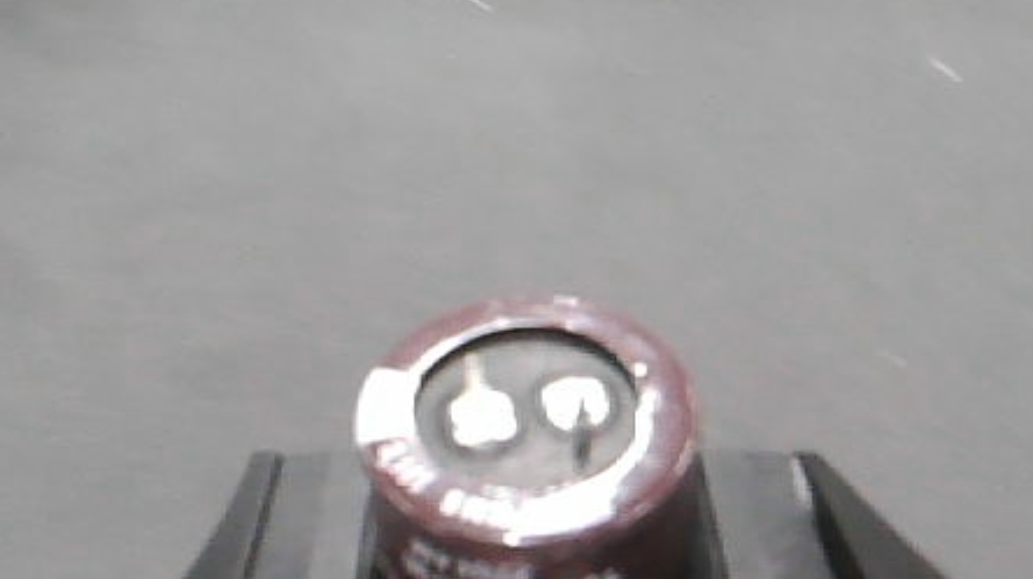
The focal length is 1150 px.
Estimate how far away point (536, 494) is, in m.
0.099
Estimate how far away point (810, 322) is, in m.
0.563
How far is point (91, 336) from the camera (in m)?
0.550
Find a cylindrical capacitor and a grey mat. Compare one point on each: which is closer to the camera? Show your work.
Cylindrical capacitor: pixel (526, 519), depth ~ 9.7 cm
Grey mat: pixel (68, 219), depth ~ 61.3 cm
Depths: 9.7 < 61.3
Closer to the camera: cylindrical capacitor
